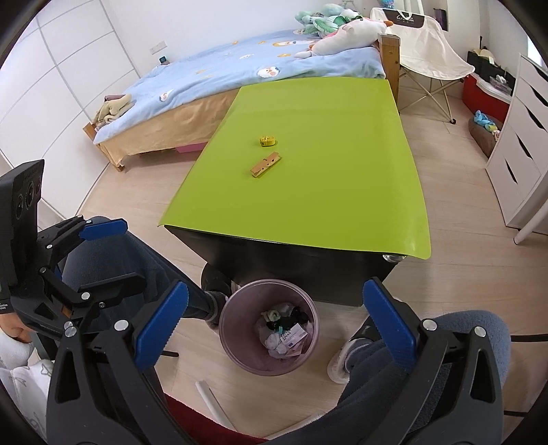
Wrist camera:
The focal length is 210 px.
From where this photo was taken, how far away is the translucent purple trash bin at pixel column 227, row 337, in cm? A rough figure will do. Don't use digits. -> forty centimetres
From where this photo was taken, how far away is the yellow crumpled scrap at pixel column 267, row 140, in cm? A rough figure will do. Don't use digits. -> thirty-nine centimetres
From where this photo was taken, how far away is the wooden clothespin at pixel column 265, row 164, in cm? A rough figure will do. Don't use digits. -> thirty-six centimetres
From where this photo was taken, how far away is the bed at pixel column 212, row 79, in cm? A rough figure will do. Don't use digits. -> seventy centimetres
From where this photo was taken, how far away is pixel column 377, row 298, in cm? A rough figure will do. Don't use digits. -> nine centimetres
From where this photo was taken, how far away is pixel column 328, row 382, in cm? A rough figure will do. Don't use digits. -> forty-four centimetres
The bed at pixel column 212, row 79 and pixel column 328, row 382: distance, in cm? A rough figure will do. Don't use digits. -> one hundred thirteen centimetres
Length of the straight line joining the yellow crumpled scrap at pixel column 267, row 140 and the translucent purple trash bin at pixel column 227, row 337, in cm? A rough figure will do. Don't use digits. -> forty-two centimetres
